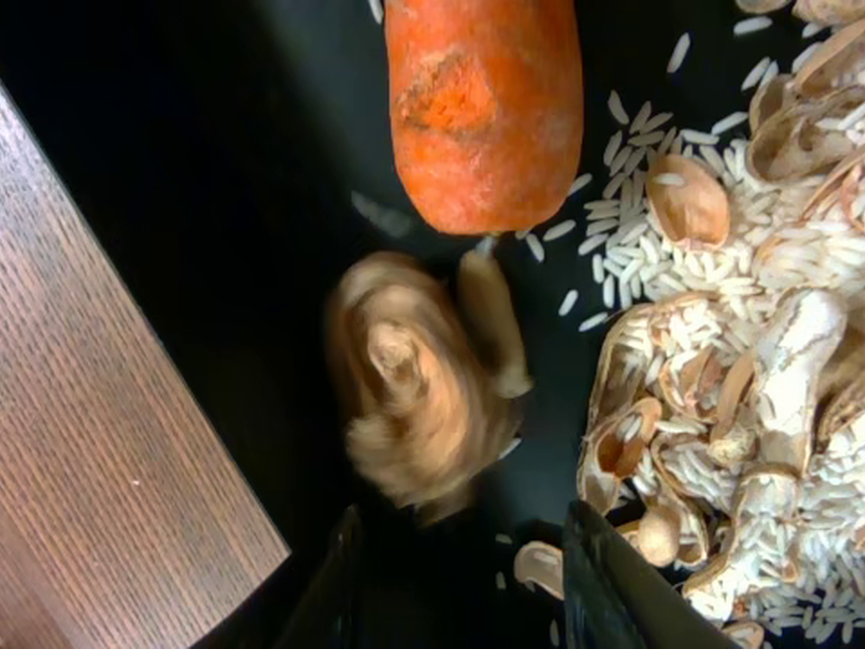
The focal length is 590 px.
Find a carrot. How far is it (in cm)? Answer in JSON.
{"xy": [480, 53], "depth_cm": 8.6}
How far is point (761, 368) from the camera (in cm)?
11.2
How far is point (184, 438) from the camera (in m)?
0.150
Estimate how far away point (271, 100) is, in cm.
12.4
